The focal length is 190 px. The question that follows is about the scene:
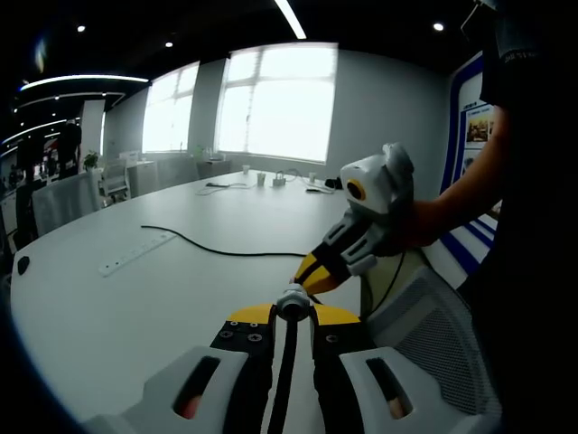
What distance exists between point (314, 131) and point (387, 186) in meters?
2.464

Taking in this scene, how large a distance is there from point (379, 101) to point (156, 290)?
2641mm

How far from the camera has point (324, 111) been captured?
2.218 metres

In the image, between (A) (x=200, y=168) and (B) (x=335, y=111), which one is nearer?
(B) (x=335, y=111)

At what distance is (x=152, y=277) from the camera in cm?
35.4

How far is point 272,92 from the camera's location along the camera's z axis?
234.9cm

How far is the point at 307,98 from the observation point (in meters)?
2.222

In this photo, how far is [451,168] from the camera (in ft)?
4.864

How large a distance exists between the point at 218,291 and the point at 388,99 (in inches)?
102.00

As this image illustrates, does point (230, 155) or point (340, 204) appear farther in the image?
point (230, 155)

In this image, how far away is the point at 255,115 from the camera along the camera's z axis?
2.550 meters

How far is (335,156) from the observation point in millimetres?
2322

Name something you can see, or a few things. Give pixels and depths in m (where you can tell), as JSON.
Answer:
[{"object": "blue poster", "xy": [472, 118]}, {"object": "gland", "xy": [293, 302], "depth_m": 0.113}]

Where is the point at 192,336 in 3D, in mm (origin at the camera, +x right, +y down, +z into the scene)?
(-169, 200, 248)

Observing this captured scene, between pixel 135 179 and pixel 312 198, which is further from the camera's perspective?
pixel 135 179

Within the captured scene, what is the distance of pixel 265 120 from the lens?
2529 mm

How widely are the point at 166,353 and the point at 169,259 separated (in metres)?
0.286

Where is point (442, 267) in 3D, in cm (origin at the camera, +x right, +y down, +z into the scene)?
(158.4, 50.0, 150.0)
